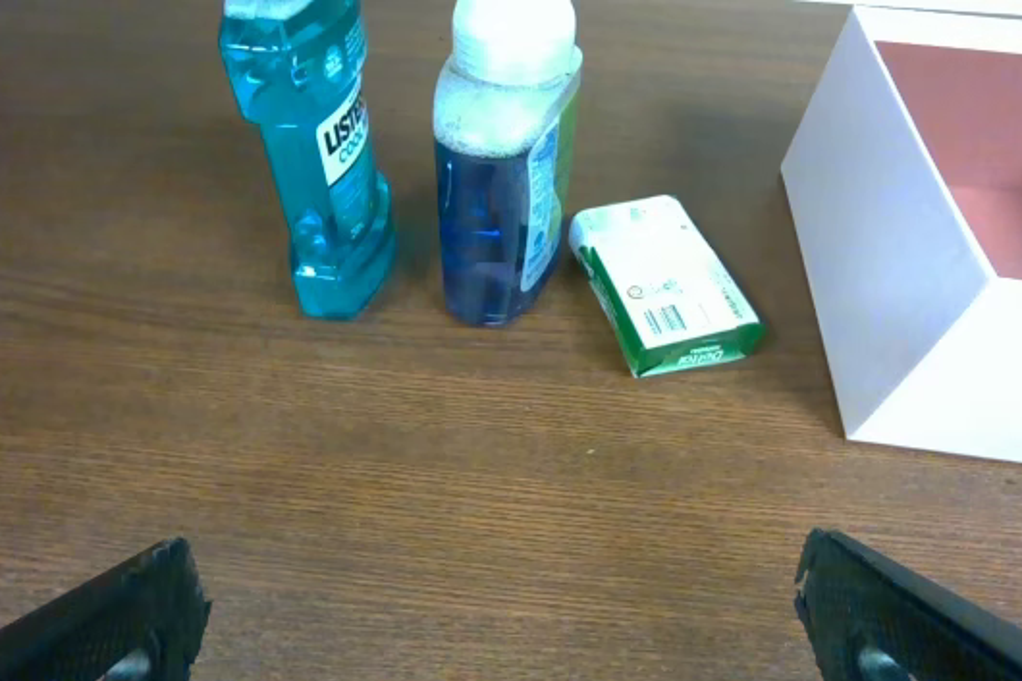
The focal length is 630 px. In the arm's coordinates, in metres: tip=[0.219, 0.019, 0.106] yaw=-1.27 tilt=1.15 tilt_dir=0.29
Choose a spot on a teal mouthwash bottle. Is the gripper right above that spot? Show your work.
Teal mouthwash bottle: pixel (290, 39)
Where the gripper would land: below the image
Offset right in the image ≈ -0.068 m
Offset up in the image ≈ 0.157 m
Image right, in the arm's axes = (cos(yaw), sin(yaw)) = (cos(-1.27), sin(-1.27)) = (0.296, -0.955)
Image up, in the arm's axes = (-sin(yaw), cos(yaw)) = (0.955, 0.296)
Move = offset right × image right + offset up × image up = -0.068 × (0.296, -0.955) + 0.157 × (0.955, 0.296) = (0.130, 0.111) m
New position = tip + move = (0.219, 0.019) + (0.130, 0.111) = (0.349, 0.130) m
Length of the move = √(0.130² + 0.111²) = 0.171 m
Lined up (within 0.02 m)? 0.171 ≥ 0.02, so no
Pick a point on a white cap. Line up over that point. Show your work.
White cap: pixel (513, 35)
Where the gripper would land: below the image
Offset right in the image ≈ 0.000 m
Offset up in the image ≈ 0.174 m
Image right, in the arm's axes = (cos(yaw), sin(yaw)) = (cos(-1.27), sin(-1.27)) = (0.296, -0.955)
Image up, in the arm's axes = (-sin(yaw), cos(yaw)) = (0.955, 0.296)
Move = offset right × image right + offset up × image up = 0.000 × (0.296, -0.955) + 0.174 × (0.955, 0.296) = (0.166, 0.052) m
New position = tip + move = (0.219, 0.019) + (0.166, 0.052) = (0.385, 0.071) m
Length of the move = √(0.166² + 0.052²) = 0.174 m
Already lined up (within 0.02 m)? 0.174 ≥ 0.02, so no
